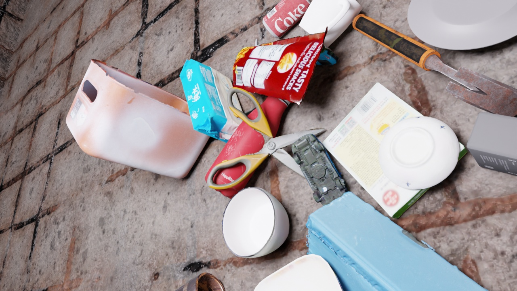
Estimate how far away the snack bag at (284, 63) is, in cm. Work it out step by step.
Edge pixels: (232, 67), (314, 67)
True size parallel to the image plane ≈ 14.9 cm
Size in pixels = 314 - 232 = 82 px
Focal length ≈ 370 px
Distance from the camera = focal length × true size / size in pixels = 370 × 14.9 / 82 = 67.2 cm
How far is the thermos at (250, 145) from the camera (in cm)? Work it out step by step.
Edge pixels: (279, 98), (218, 190)
True size parallel to the image plane ≈ 20.8 cm
Size in pixels = √((279 - 218)² + (190 - 98)²) = 110 px
Distance from the camera = focal length × true size / size in pixels = 370 × 20.8 / 110 = 70.0 cm
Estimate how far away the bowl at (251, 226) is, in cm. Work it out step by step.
Edge pixels: (255, 187), (255, 257)
True size parallel to the image plane ≈ 12.0 cm
Size in pixels = 257 - 187 = 70 px
Distance from the camera = focal length × true size / size in pixels = 370 × 12.0 / 70 = 63.4 cm
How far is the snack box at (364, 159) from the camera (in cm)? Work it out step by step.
Edge pixels: (350, 111), (426, 192)
True size parallel to the image plane ≈ 16.4 cm
Size in pixels = √((426 - 350)² + (192 - 111)²) = 111 px
Distance from the camera = focal length × true size / size in pixels = 370 × 16.4 / 111 = 54.7 cm
